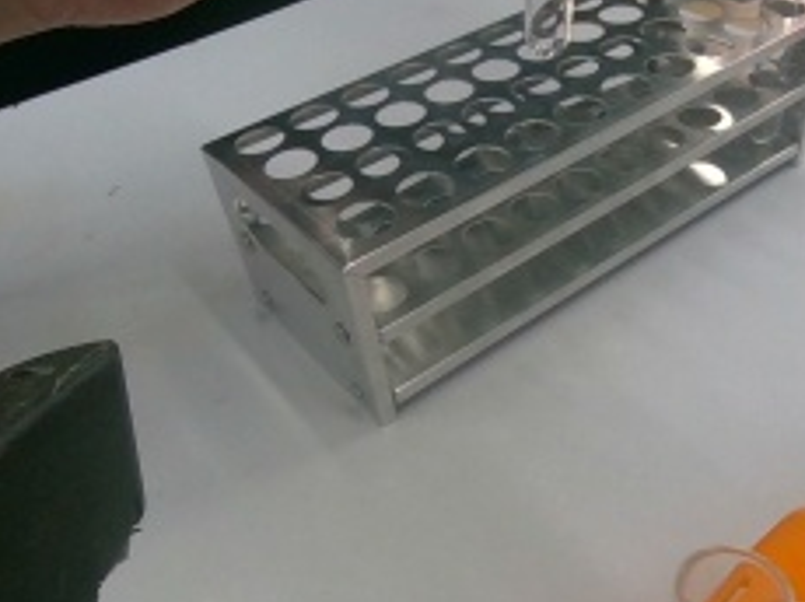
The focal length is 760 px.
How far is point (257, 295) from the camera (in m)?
0.33
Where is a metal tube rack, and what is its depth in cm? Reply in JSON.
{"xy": [467, 183], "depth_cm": 24.5}
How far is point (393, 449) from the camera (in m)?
0.27
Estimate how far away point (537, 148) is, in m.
0.26
